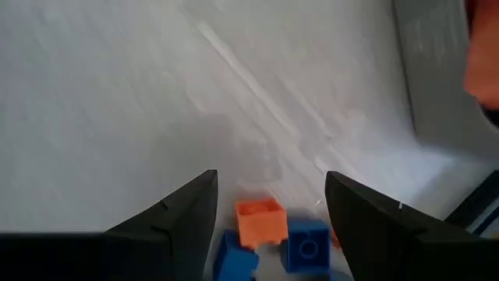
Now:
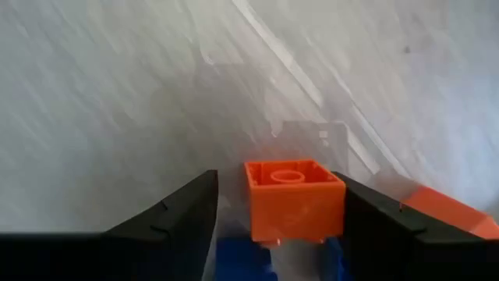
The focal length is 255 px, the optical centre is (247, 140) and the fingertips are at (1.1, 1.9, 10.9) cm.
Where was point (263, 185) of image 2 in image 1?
[245, 215]
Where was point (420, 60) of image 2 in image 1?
[338, 144]
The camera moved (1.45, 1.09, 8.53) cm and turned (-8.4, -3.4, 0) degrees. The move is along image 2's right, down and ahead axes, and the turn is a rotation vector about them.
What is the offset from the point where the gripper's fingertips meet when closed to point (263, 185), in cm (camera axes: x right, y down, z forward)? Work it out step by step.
Match in image 1: (245, 215)
Lens distortion: small
Corrected for the turn = (245, 215) rotated by (8.4, 3.4, 0) degrees = (260, 176)
Shift in y = 176 - 185 = -9 px, too small to triangulate
Depth by eye ≈ 8.2 cm
Right of the camera = (x - centre x) × depth / focal length = (263 - 247) × 8.2 / 255 = 0.5 cm
Down from the camera = (y - centre y) × depth / focal length = (185 - 140) × 8.2 / 255 = 1.4 cm
From the fingertips = (right, down, depth) - fingertips = (0.5, 1.4, 8.2) - (1.1, 1.9, 10.9) = (-0.6, -0.5, -2.7) cm
Between the fingers? maybe
